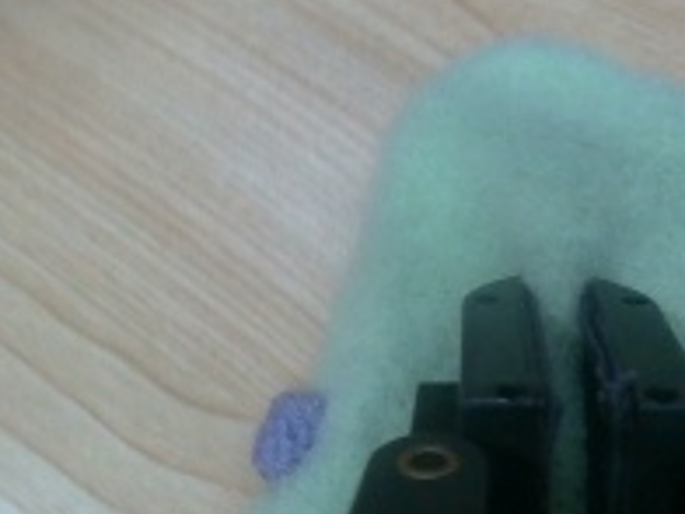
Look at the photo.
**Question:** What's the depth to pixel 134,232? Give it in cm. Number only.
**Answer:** 14.2

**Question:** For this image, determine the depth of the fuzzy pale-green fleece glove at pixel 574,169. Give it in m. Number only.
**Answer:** 0.092

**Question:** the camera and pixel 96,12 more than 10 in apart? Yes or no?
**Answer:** no

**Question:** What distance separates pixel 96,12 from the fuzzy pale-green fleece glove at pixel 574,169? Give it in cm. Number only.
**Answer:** 11.4

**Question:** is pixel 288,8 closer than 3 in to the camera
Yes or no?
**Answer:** no

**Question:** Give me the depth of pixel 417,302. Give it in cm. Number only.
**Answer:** 9.7

